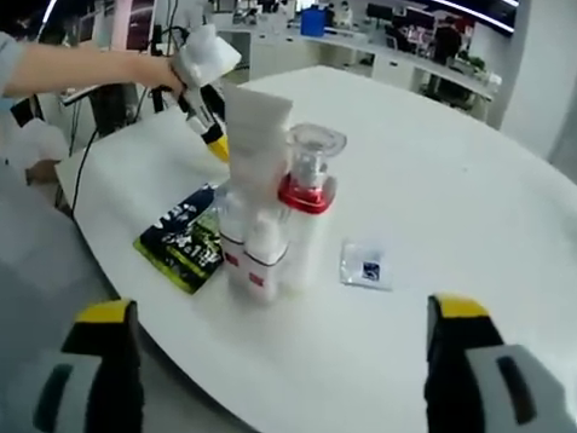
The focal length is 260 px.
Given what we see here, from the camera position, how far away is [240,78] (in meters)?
3.050

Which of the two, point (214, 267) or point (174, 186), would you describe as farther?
point (174, 186)

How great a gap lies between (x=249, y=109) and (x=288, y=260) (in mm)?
123

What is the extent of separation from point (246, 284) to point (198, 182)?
0.206 metres

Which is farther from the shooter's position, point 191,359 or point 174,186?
point 174,186

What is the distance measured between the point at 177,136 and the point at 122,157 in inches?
4.85

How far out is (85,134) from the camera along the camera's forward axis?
1.325m

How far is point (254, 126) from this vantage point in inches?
6.54

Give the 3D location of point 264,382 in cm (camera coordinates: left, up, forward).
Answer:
(2.0, -14.6, 18.7)

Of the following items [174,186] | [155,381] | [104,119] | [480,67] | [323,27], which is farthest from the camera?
[480,67]

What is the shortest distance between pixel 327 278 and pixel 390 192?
19.7 centimetres

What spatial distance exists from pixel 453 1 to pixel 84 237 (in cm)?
559.5

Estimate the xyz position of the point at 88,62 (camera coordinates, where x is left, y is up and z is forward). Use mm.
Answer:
(257, 188, 203)

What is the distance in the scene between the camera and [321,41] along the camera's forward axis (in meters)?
2.126

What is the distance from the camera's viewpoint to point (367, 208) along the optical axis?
0.355m

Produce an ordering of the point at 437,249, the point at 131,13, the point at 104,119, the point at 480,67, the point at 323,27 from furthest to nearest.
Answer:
the point at 480,67 > the point at 323,27 > the point at 104,119 > the point at 131,13 > the point at 437,249

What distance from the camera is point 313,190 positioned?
6.75 inches

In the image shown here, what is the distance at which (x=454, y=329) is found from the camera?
0.230 ft

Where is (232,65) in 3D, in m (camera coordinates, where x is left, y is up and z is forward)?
(0.074, 0.199, 0.290)

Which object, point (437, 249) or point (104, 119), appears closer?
point (437, 249)

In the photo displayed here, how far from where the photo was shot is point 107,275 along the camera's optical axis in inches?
9.29

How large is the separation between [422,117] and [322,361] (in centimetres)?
74.8

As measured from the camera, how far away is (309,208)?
0.566ft
